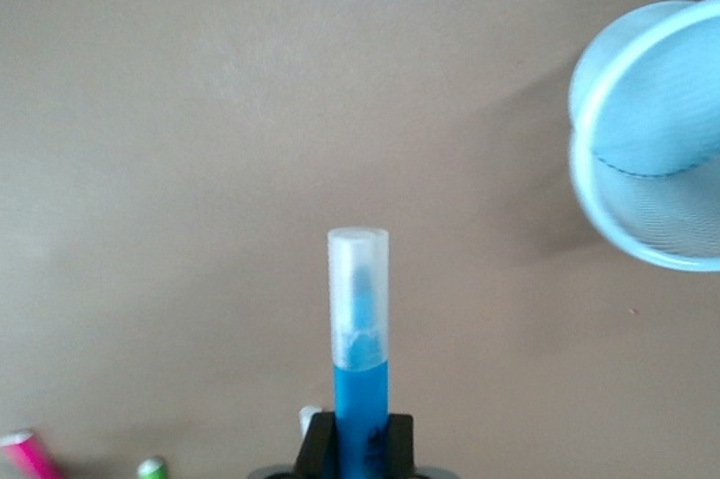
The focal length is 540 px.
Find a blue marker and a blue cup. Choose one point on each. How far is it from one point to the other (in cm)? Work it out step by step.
Blue marker: at (360, 334), depth ≈ 13.8 cm
Blue cup: at (708, 133), depth ≈ 25.1 cm
Difference across the image ≈ 17.3 cm
Depth difference = 25.1 − 13.8 = 11.3 cm
Straight-line distance = √(difference across the image² + depth difference²) = √(17.3² + 11.3²) = 20.7 cm
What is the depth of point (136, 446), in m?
0.47
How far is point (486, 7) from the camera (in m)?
0.26
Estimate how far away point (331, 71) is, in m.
0.28
